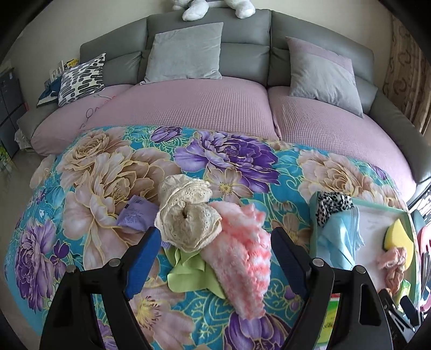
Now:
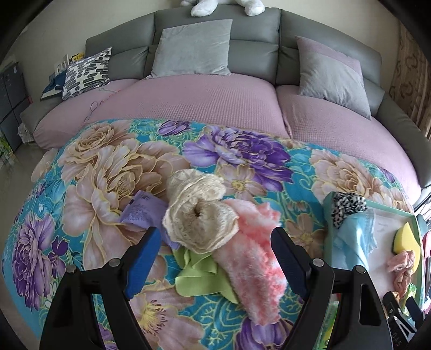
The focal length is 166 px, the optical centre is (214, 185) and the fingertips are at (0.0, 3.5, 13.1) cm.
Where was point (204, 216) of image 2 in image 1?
[190, 218]
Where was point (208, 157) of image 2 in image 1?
[198, 162]
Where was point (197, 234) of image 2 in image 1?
[185, 235]
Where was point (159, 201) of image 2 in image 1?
[151, 205]
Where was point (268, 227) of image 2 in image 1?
[249, 227]
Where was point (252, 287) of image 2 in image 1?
[237, 283]
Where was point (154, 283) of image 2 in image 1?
[149, 280]
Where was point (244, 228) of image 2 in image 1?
[228, 228]
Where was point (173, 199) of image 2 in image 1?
[163, 203]
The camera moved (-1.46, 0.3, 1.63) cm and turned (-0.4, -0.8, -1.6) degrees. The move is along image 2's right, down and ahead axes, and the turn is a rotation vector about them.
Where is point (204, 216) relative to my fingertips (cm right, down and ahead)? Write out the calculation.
In image 1: (190, 218)
Lens distortion: small
Corrected for the turn = (190, 218) rotated by (0.4, 0.8, 1.6) degrees = (191, 216)
Shift in x = 191 - 204 = -13 px
Pixels from centre = 191 - 214 = -23 px
Depth = (focal length * move right - pixels from centre * move ahead) / shift = (166 * (-1.46) - (-23) * 1.63) / (-13) = (-242.36 - (-37.49)) / (-13) = -204.87 / (-13) = 15.8 cm
Right of the camera = (x - centre x) * depth / focal length = (204 - 214) * 15.8 / 166 = -1.0 cm
Down from the camera = (y - centre y) * depth / focal length = (216 - 185) * 15.8 / 166 = 3.0 cm
From the fingertips = (right, down, depth) - fingertips = (-1.0, 3.0, 15.8) - (0.0, 3.5, 13.1) = (-1.0, -0.5, 2.7) cm
Between the fingers? no
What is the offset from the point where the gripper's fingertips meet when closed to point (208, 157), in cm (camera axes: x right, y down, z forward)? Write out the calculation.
In image 1: (198, 162)
Lens distortion: small
Corrected for the turn = (198, 162) rotated by (0.4, 0.8, 1.6) degrees = (201, 160)
Shift in x = 201 - 208 = -7 px, too small to triangulate
Depth by eye ~ 29.2 cm
Right of the camera = (x - centre x) * depth / focal length = (208 - 214) * 29.2 / 166 = -1.1 cm
Down from the camera = (y - centre y) * depth / focal length = (157 - 185) * 29.2 / 166 = -4.9 cm
From the fingertips = (right, down, depth) - fingertips = (-1.1, -4.9, 29.2) - (0.0, 3.5, 13.1) = (-1.1, -8.4, 16.1) cm
Between the fingers? no
